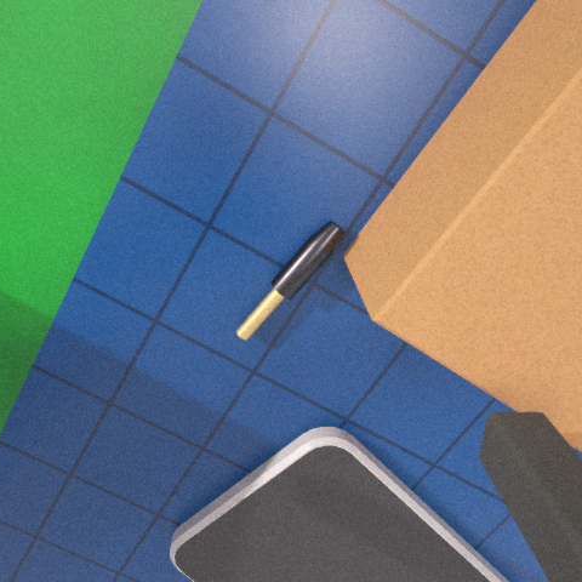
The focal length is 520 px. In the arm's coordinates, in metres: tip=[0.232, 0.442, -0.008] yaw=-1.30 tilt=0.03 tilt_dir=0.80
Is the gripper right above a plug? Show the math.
Plug: pixel (295, 274)
Going straight down, the gripper lands at: (222, 316)
Offset right in the picture: about 0.020 m
Offset up in the picture: about 0.015 m
Picture right, in the arm's axes = (cos(yaw), sin(yaw)) = (cos(-1.30), sin(-1.30)) = (0.267, -0.964)
Picture up, in the arm's axes = (-sin(yaw), cos(yaw)) = (0.964, 0.267)
Move = offset right * picture right + offset up * picture up = 0.020 * (0.267, -0.964) + 0.015 * (0.964, 0.267) = (0.020, -0.015) m
Goal = tip + move = (0.232, 0.442) + (0.020, -0.015) = (0.252, 0.427) m
Distance to move = sqrt(0.020^2 + (-0.015)^2) = 0.025 m
Lined up (within 0.02 m)? 0.025 >= 0.02, so no
